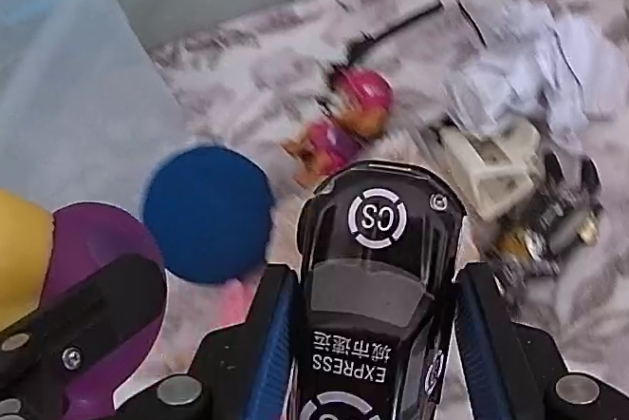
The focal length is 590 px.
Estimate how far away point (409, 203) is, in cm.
11.1
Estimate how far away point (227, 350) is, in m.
0.088
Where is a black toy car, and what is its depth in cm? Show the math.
Location: (377, 234)
Edge pixels: (295, 316), (450, 331)
Apparent size = √((450 - 295)² + (331 - 316)²) = 156 px
Physical size ≈ 3.0 cm
Distance from the camera = focal length · physical size / apparent size = 590 · 3.0 / 156 = 11.3 cm
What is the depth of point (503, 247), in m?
0.282
